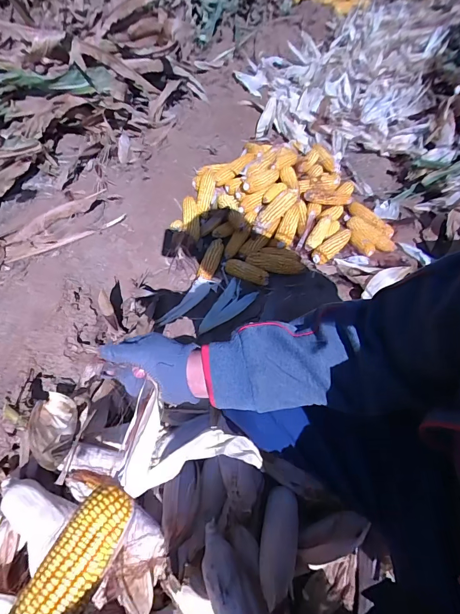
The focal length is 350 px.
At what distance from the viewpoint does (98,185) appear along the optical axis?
1226mm

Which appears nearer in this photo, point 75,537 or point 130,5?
point 75,537

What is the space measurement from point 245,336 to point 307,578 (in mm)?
500

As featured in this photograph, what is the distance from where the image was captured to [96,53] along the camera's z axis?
4.822 feet

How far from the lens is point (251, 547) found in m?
0.58

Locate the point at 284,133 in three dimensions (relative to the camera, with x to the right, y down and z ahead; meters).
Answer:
(0.249, -0.790, 1.609)

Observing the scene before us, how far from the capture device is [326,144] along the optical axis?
5.044 ft

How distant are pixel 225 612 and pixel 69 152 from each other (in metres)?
1.53

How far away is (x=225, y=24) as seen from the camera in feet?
7.57

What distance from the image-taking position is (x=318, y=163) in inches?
57.16

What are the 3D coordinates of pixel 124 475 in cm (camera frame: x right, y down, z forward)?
(-11.1, 17.6, 36.9)

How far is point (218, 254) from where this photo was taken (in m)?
1.09

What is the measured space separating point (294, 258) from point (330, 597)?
798 mm

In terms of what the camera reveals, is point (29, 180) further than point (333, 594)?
Yes

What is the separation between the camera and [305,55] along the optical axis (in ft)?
6.74

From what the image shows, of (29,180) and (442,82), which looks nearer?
(29,180)

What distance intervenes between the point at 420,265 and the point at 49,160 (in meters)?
1.32

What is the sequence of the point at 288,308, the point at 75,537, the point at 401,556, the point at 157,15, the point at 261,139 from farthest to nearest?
the point at 157,15, the point at 261,139, the point at 288,308, the point at 401,556, the point at 75,537

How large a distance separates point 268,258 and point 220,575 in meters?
0.79

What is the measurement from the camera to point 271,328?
0.40 m

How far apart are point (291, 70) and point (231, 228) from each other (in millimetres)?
1354

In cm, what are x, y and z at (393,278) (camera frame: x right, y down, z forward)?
(47.6, -8.3, 102.9)

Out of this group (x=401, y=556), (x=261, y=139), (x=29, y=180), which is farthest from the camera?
(x=261, y=139)
